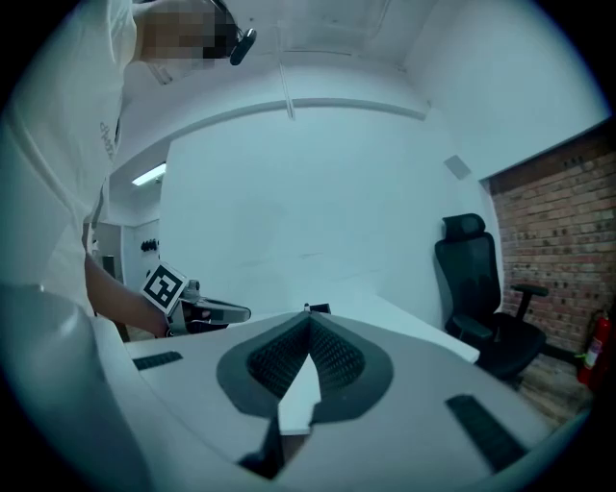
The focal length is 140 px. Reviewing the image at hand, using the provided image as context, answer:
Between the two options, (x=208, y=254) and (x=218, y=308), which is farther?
(x=208, y=254)

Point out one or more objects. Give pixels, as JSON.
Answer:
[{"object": "pen holder", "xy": [319, 308]}]

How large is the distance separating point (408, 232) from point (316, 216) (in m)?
0.586

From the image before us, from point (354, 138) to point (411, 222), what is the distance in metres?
0.670

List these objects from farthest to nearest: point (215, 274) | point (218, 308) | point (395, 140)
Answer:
point (395, 140) → point (215, 274) → point (218, 308)

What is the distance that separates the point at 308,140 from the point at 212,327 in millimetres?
1029

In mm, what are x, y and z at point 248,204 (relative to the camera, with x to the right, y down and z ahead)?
(-339, -231, 772)

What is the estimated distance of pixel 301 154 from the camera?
0.805 meters

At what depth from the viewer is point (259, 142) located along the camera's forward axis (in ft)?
2.619

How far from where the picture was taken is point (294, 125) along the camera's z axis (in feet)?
2.683

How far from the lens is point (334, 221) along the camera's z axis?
78.6 centimetres

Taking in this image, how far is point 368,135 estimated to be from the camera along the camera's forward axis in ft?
2.755

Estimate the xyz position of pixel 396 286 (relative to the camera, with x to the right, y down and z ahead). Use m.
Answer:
(0.519, 0.250, 0.774)

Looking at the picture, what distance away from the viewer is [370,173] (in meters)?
0.817

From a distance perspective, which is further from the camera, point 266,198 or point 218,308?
point 266,198

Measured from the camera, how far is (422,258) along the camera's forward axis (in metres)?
0.794

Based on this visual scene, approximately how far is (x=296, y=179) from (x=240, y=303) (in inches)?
30.49

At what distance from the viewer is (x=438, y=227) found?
0.816 meters
